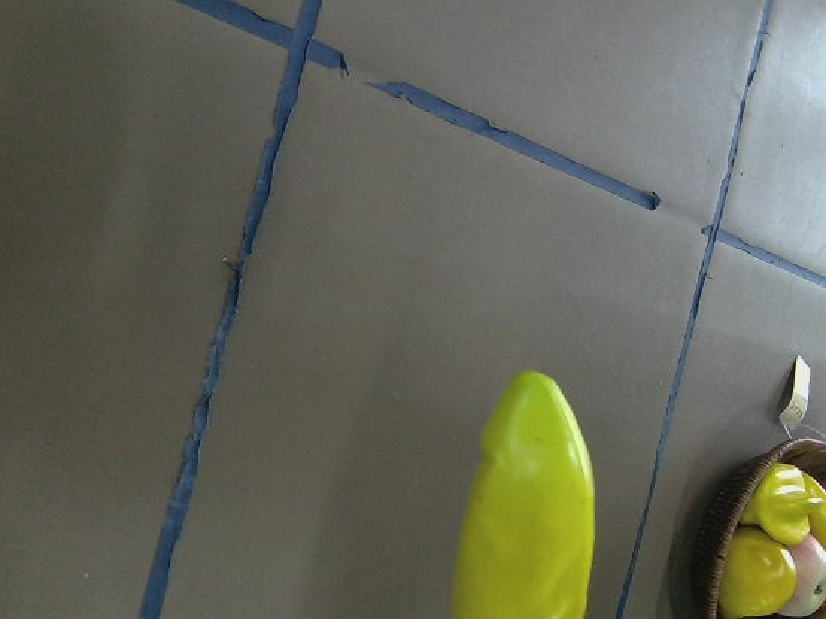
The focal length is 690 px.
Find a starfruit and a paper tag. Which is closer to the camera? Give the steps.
Starfruit: at (782, 503), depth: about 60.8 cm
Paper tag: at (790, 416), depth: about 71.5 cm
Depths: 60.8 < 71.5
Closer to the camera: starfruit
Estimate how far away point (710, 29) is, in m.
0.544
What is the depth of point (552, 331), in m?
0.474
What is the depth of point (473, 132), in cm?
40.5
